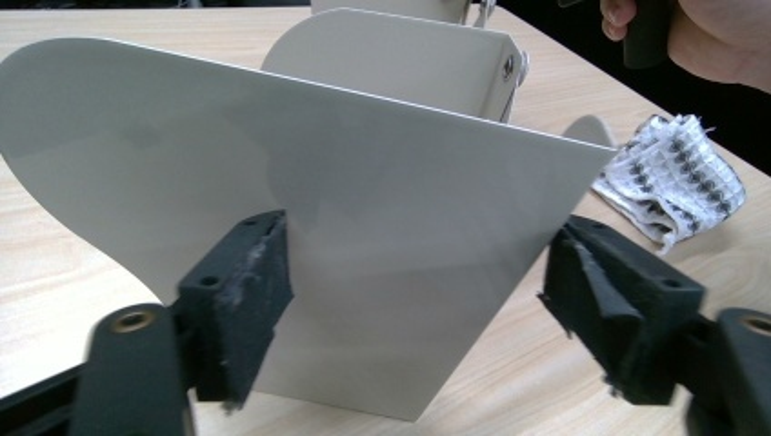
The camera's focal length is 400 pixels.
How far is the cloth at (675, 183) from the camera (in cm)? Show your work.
True span ≈ 9.6 cm
Edge pixels: (631, 140), (717, 224)
Span in the image = √((717 - 631)² + (224 - 140)²) = 120 px
Depth = focal length × true span / span in the image = 400 × 9.6 / 120 = 32.0 cm
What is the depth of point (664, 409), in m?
0.23
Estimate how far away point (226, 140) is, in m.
0.09
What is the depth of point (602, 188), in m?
0.35
